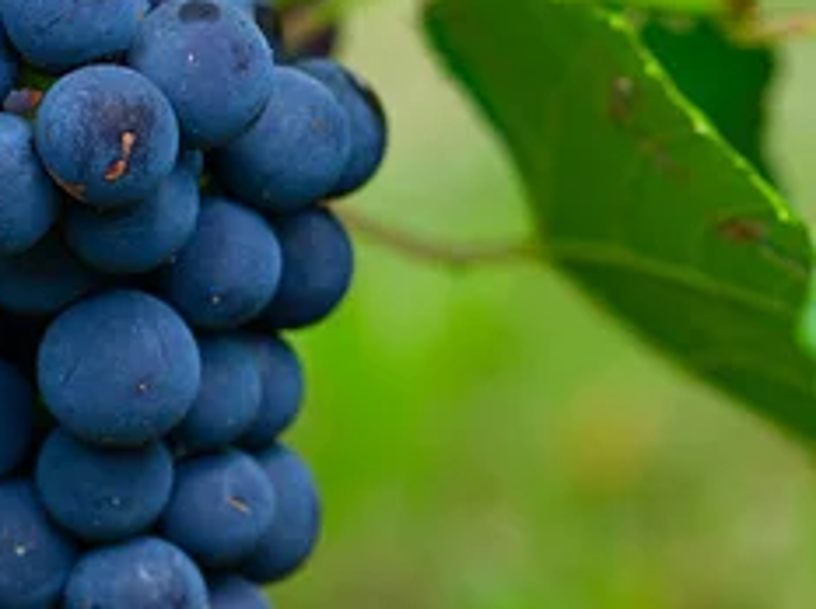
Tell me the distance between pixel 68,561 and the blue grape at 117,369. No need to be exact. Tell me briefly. 26 mm
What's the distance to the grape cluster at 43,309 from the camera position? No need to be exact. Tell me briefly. Estimated at 352 mm.
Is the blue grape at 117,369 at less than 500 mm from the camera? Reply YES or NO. YES.
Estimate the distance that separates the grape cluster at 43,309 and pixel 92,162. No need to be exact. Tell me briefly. 25 mm or so.
